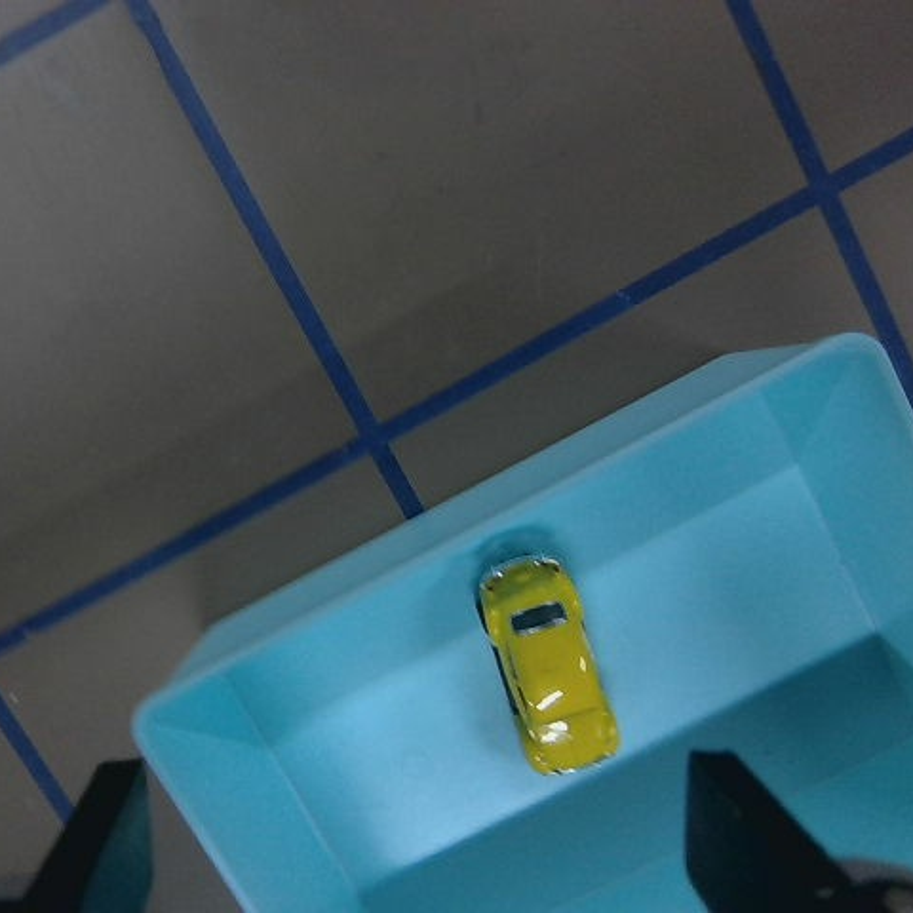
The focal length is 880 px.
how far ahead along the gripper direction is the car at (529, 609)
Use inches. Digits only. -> 9.7
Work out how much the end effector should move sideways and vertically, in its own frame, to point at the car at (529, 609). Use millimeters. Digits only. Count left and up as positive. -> -72, -41
